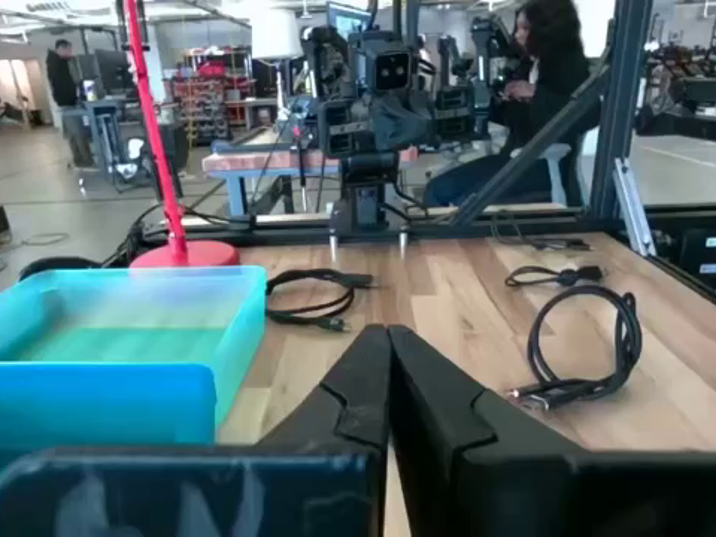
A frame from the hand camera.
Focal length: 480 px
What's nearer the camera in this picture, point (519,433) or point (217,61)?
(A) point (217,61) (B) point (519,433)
(B)
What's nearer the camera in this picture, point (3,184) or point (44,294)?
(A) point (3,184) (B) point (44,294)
(B)
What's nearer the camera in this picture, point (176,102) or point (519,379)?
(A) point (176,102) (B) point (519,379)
(B)
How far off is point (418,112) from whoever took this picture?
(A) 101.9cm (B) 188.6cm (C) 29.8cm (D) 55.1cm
(D)
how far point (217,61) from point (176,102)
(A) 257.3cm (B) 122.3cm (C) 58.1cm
(C)
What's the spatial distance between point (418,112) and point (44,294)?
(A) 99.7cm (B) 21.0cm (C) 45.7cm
(C)
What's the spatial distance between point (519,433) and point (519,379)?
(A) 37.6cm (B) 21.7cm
(A)
